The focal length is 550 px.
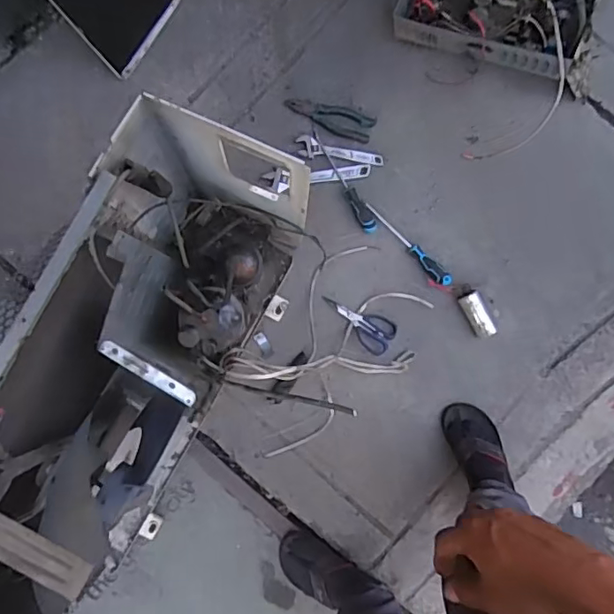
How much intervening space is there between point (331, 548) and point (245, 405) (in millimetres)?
351

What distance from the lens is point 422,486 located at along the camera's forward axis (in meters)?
1.207

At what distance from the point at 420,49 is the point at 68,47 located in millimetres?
789

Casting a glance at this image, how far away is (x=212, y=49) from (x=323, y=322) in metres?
0.676

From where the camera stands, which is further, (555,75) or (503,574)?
(555,75)

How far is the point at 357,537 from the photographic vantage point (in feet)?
3.917

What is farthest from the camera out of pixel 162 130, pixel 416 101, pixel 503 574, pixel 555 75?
pixel 416 101

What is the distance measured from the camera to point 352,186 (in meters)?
1.206

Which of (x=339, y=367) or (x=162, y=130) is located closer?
(x=162, y=130)

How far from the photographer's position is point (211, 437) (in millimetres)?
1172

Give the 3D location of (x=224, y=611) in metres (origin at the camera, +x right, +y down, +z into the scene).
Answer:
(-0.181, 0.669, 1.210)

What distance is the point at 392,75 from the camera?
117.5cm

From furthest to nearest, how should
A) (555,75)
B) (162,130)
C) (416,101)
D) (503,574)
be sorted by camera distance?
(416,101)
(555,75)
(162,130)
(503,574)

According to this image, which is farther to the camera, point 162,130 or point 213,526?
point 213,526

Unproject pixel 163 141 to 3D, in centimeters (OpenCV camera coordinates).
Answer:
(-22.1, -25.5, 82.6)

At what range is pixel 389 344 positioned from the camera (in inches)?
47.35

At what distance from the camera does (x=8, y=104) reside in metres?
1.209

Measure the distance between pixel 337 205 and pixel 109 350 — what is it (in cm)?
63.7

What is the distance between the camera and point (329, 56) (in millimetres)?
1211

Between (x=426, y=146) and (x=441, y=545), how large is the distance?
91.6cm

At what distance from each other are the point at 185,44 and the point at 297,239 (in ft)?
1.747

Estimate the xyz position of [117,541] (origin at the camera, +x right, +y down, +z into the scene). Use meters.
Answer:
(-0.400, 0.496, 1.150)

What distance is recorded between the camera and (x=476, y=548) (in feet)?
1.463
